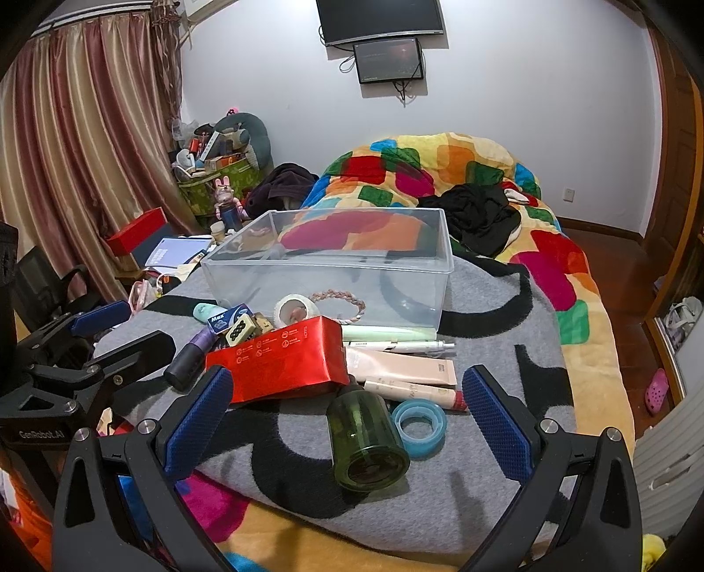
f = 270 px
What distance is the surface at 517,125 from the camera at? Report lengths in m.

Depth: 1.23 m.

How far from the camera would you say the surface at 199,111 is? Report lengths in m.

1.66 m or so.

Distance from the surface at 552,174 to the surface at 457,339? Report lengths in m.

About 1.91 m apart.

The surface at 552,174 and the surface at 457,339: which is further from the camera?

It would be the surface at 552,174.

